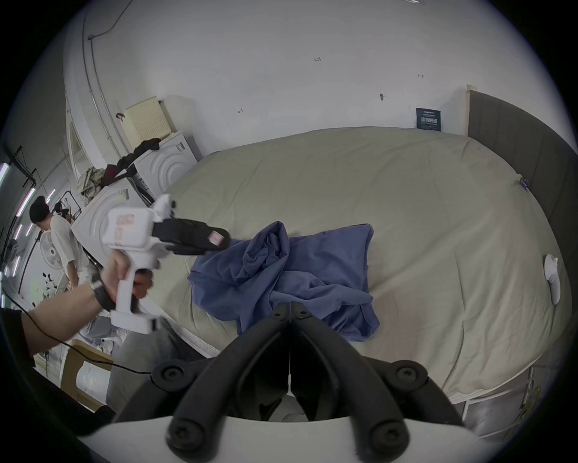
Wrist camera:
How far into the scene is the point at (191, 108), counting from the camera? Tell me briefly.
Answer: Looks like 42.7 inches.
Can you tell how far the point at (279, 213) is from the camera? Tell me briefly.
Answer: Around 17.0 inches.
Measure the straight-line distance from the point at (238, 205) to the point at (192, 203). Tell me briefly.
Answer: They're about 11.7 inches apart.
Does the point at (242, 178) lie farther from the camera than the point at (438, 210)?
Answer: yes
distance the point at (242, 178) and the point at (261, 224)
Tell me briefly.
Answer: ~13.1 inches
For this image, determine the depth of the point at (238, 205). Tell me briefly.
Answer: 20.4 inches, roughly.
